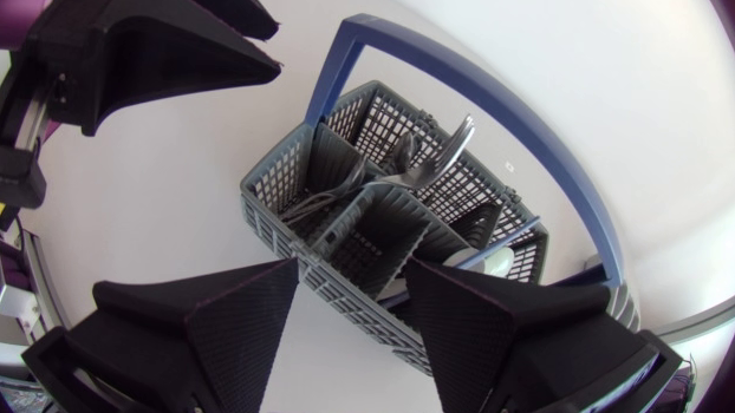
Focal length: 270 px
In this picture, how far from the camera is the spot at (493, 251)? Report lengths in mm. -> 158 millimeters
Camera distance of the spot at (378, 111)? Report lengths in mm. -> 231 millimeters
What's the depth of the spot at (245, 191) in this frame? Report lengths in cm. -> 14.9 centimeters
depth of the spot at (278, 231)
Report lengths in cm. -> 15.7 centimeters
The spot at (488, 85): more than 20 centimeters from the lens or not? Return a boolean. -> false
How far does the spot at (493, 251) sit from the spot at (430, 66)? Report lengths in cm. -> 11.9 centimeters
